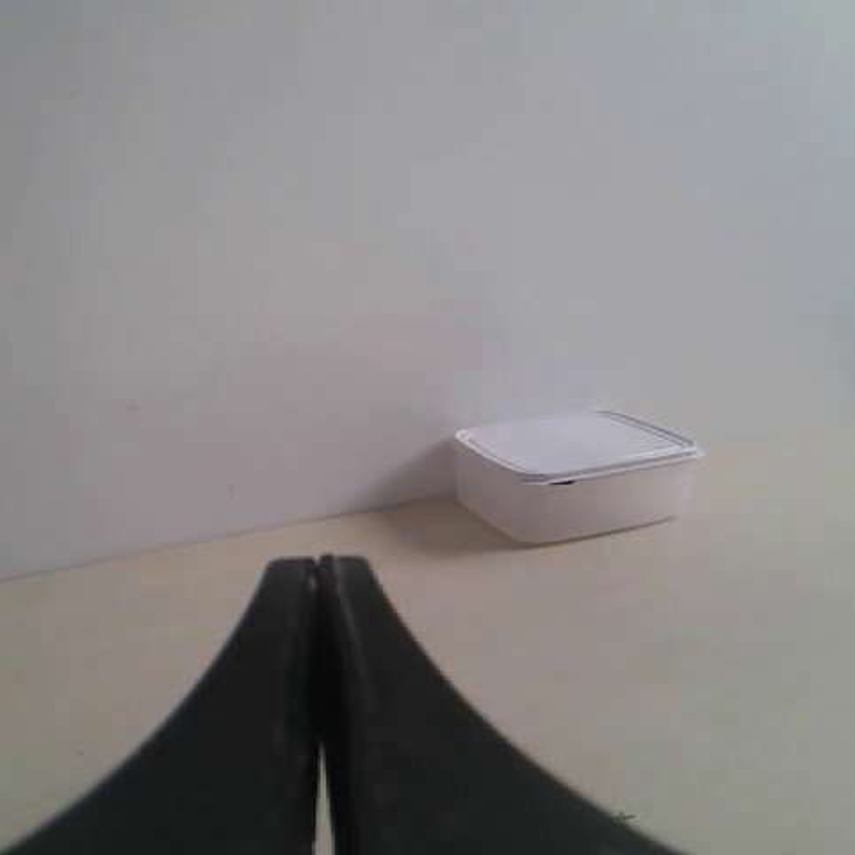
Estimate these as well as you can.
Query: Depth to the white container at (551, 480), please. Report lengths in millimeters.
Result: approximately 679 mm
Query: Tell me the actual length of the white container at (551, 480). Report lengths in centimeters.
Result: approximately 19.4 cm
